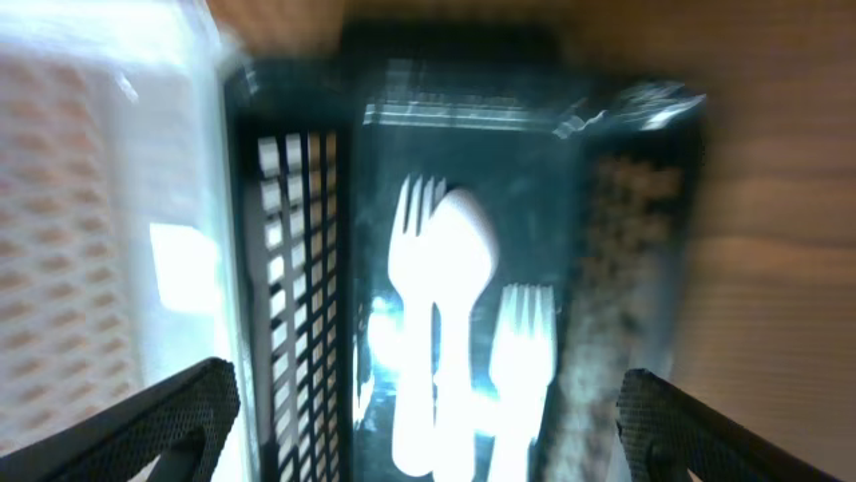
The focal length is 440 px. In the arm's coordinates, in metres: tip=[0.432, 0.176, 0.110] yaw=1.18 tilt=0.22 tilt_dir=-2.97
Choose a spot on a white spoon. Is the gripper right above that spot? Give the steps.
White spoon: at (462, 240)
Spot straight below the gripper: (453, 257)
Error right in the picture ≈ 0.004 m
Error up in the picture ≈ 0.008 m
Picture right, in the arm's axes = (cos(yaw), sin(yaw)) = (cos(1.18), sin(1.18)) = (0.381, 0.925)
Picture up, in the arm's axes = (-sin(yaw), cos(yaw)) = (-0.925, 0.381)
Move = error right × picture right + error up × picture up = 0.004 × (0.381, 0.925) + 0.008 × (-0.925, 0.381) = (-0.006, 0.007) m
New position = tip + move = (0.432, 0.176) + (-0.006, 0.007) = (0.426, 0.183) m
Distance to move = √((-0.006)² + 0.007²) = 0.009 m
Lined up (within 0.02 m)? 0.009 < 0.02, so yes
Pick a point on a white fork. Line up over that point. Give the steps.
White fork: at (524, 336)
Spot straight below the gripper: (453, 257)
Error right in the picture ≈ 0.035 m
Error up in the picture ≈ -0.038 m
Picture right, in the arm's axes = (cos(yaw), sin(yaw)) = (cos(1.18), sin(1.18)) = (0.381, 0.925)
Picture up, in the arm's axes = (-sin(yaw), cos(yaw)) = (-0.925, 0.381)
Move = error right × picture right + error up × picture up = 0.035 × (0.381, 0.925) + (-0.038) × (-0.925, 0.381) = (0.048, 0.018) m
New position = tip + move = (0.432, 0.176) + (0.048, 0.018) = (0.480, 0.194) m
Distance to move = √(0.048² + 0.018²) = 0.051 m
Lined up before the move (within 0.02 m)? 0.051 ≥ 0.02, so no
